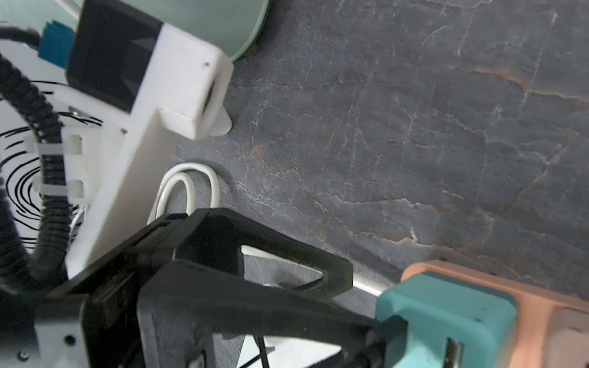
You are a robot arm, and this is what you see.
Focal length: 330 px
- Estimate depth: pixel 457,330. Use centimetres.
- 10.2 centimetres.
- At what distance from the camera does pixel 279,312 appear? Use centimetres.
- 10.2 centimetres.
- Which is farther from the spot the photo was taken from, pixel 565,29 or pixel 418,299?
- Pixel 565,29.
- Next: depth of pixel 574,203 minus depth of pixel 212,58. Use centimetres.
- 3.2 centimetres.
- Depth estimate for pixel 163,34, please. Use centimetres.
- 11.4 centimetres.
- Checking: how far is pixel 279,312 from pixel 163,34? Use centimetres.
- 9.3 centimetres.
